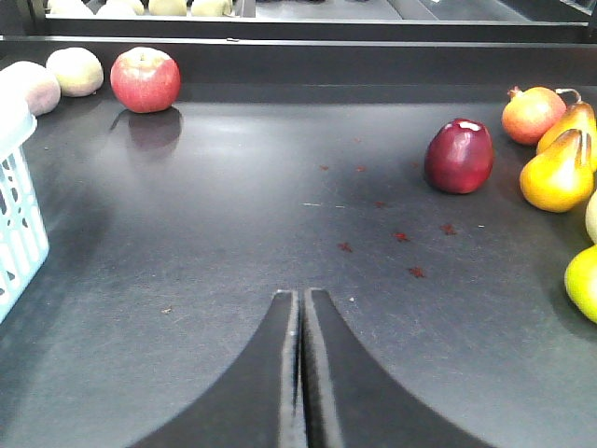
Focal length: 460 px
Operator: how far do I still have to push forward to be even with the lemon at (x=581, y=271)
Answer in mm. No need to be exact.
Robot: 254mm
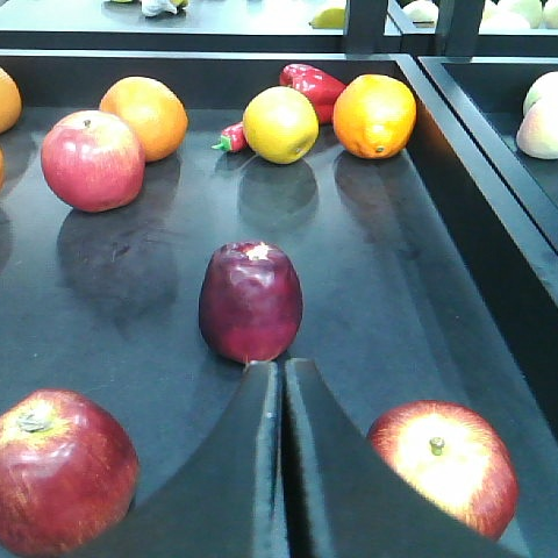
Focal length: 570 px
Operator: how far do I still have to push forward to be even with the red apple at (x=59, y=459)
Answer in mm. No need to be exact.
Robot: 118mm
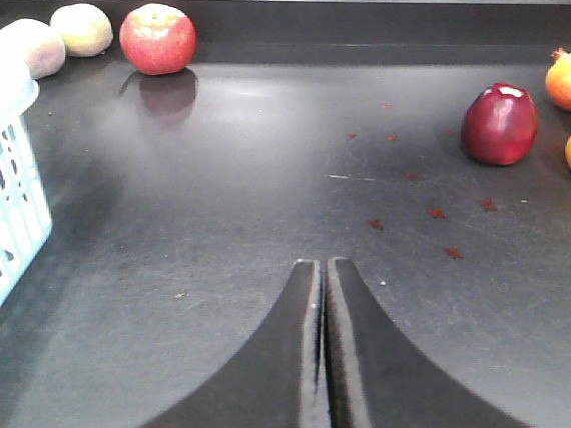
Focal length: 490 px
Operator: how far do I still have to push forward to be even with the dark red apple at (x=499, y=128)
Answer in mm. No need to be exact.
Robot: 395mm
